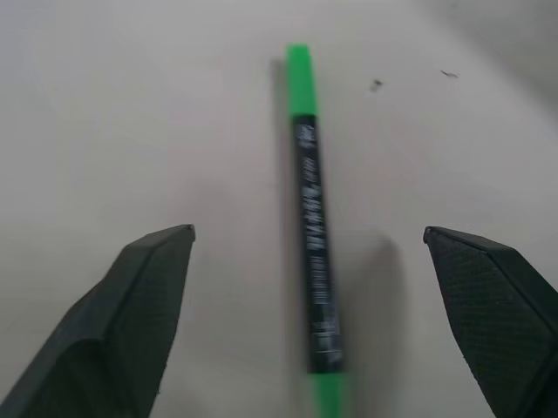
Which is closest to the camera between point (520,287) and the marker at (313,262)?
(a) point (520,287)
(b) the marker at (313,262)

a

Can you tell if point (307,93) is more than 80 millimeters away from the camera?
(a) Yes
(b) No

a

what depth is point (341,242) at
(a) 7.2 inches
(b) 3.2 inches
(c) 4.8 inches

c

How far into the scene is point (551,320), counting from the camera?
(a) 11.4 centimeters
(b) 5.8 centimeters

b

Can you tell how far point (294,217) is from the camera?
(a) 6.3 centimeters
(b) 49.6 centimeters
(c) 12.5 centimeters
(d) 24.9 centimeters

c

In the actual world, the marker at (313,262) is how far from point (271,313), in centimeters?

2.1 centimeters

